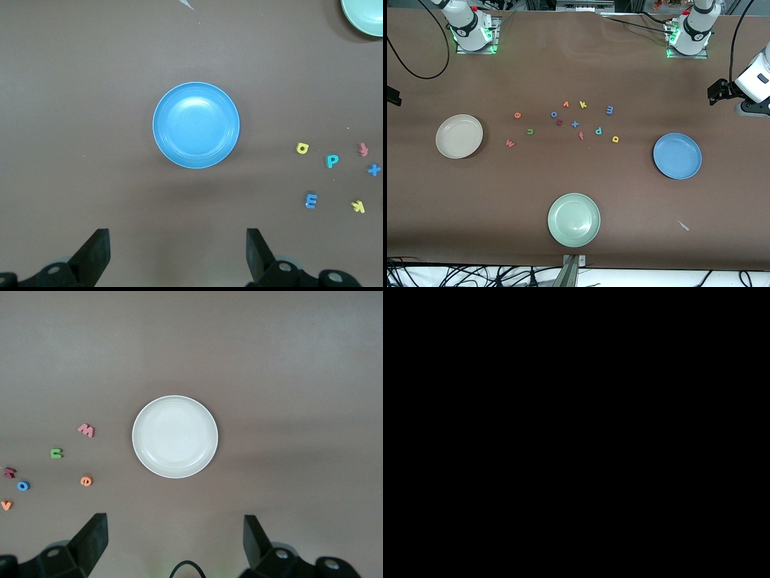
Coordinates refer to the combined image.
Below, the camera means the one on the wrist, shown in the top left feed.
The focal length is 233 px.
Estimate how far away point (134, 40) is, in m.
0.520
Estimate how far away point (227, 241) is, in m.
0.603
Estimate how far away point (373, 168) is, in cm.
55.6
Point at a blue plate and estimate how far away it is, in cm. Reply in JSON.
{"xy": [196, 124], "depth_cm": 54.5}
